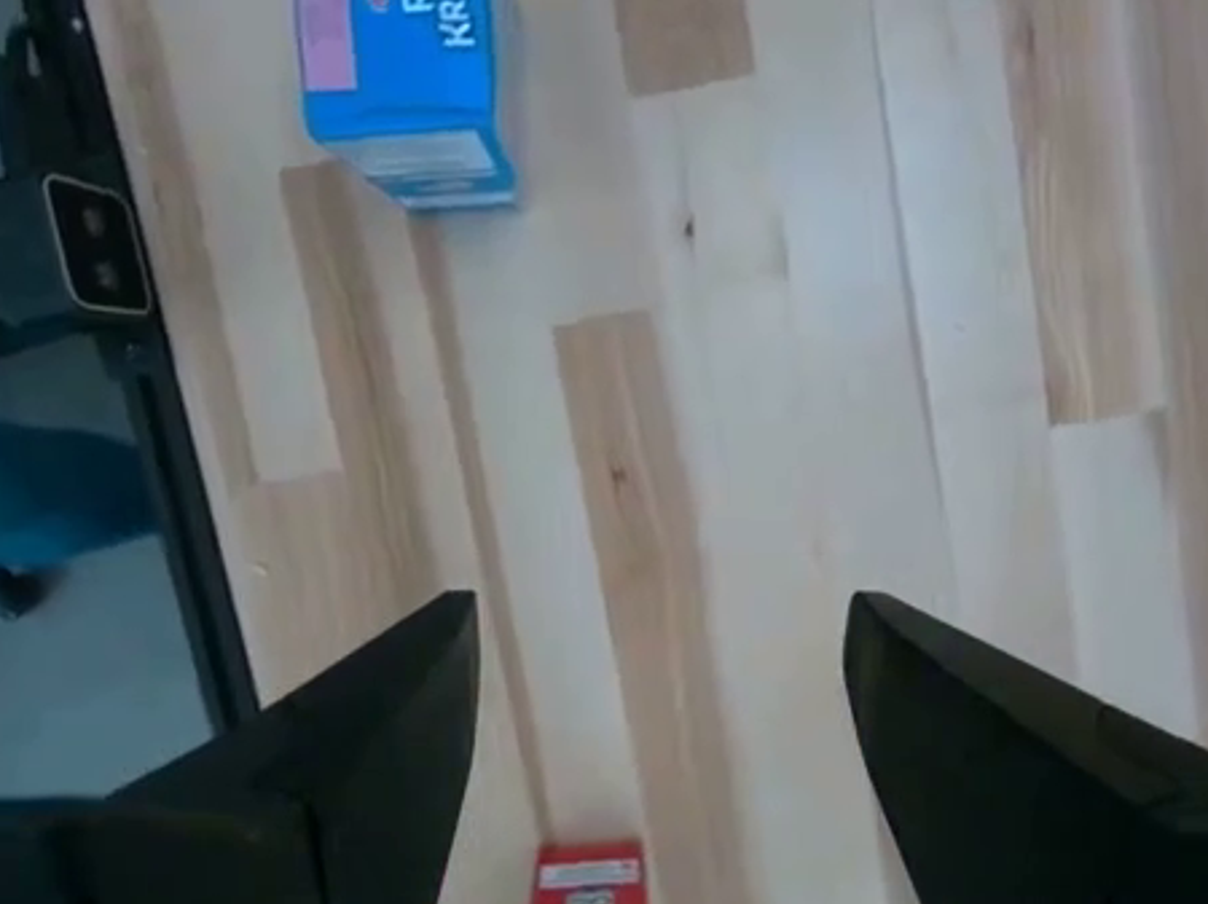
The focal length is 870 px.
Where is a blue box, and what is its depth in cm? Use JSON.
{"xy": [404, 92], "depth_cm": 19.7}
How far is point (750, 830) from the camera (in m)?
0.348
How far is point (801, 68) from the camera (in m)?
0.309
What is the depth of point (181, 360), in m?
0.325
